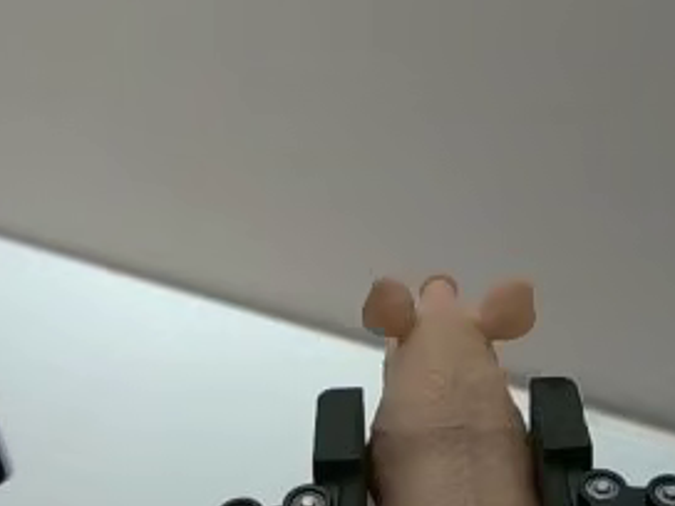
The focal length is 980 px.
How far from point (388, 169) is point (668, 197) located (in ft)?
0.544

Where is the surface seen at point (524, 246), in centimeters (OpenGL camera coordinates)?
(10.5, 0.4, -54.0)

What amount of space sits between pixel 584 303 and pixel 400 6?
19.1 centimetres

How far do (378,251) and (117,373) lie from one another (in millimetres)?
175

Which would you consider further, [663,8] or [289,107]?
[289,107]

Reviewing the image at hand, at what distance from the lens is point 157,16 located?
61.6 centimetres

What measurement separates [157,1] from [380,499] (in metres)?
0.510

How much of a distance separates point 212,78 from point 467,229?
0.623ft

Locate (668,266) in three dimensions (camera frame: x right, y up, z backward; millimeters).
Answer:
(171, -7, -495)

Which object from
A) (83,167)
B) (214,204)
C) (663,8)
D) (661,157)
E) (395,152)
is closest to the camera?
(663,8)

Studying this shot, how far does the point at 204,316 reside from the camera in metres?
0.665

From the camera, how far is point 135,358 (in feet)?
2.068

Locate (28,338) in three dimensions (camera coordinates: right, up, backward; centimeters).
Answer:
(-19.8, -5.4, -65.5)

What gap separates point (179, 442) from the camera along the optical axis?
0.558 metres

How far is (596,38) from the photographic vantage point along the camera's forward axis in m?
0.461

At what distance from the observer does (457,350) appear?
0.164 meters

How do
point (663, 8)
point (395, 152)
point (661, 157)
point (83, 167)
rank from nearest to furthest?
point (663, 8) < point (661, 157) < point (395, 152) < point (83, 167)

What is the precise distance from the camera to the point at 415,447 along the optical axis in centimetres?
15.4

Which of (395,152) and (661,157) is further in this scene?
(395,152)

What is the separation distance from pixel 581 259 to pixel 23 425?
1.079 feet

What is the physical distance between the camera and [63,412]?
0.588m

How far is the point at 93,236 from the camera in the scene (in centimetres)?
75.3
